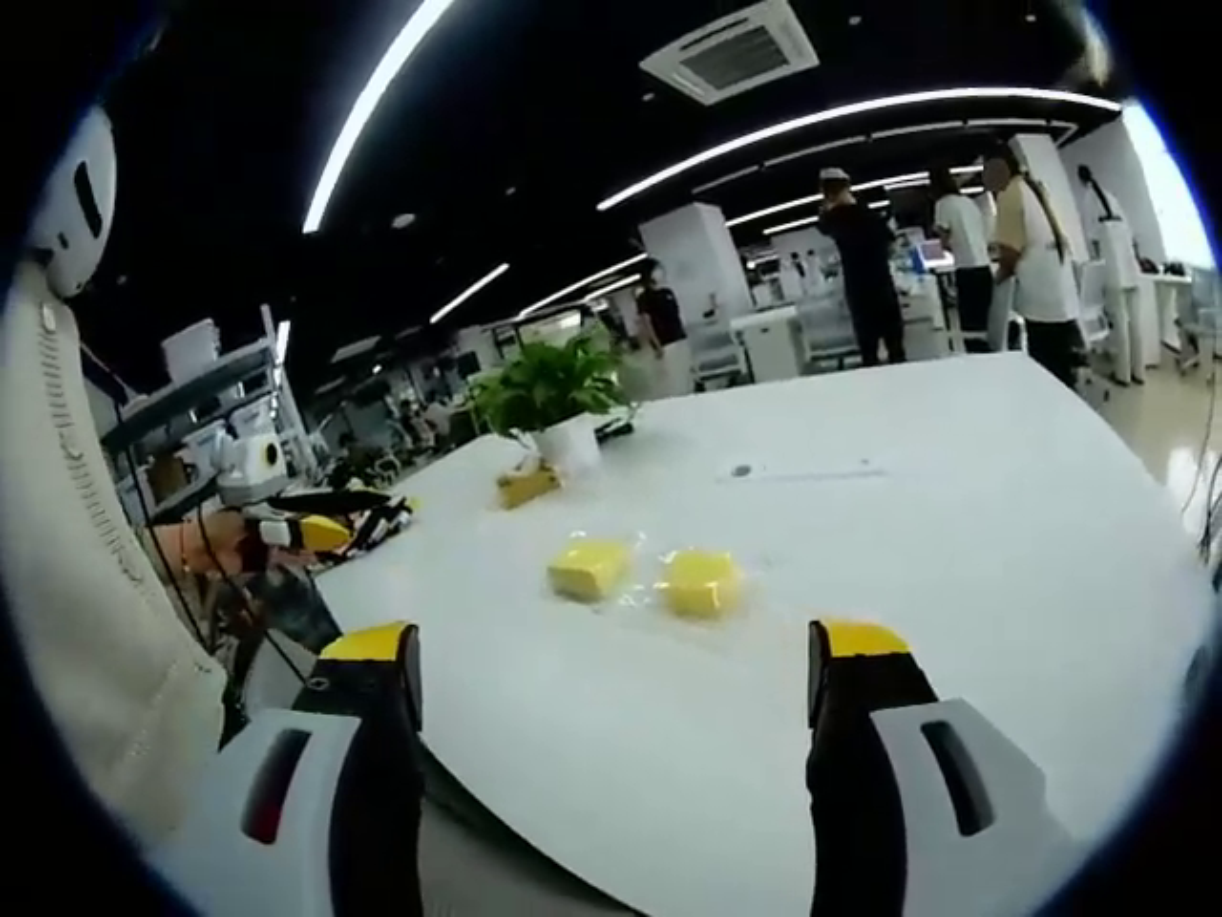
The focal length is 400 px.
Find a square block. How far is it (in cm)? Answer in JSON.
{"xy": [590, 570], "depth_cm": 46.2}
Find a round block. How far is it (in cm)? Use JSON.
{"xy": [701, 581], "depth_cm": 37.6}
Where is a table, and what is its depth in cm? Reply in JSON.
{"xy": [917, 516], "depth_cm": 36.8}
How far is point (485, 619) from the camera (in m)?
0.494
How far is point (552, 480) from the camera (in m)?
0.901
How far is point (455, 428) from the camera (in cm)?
563.3
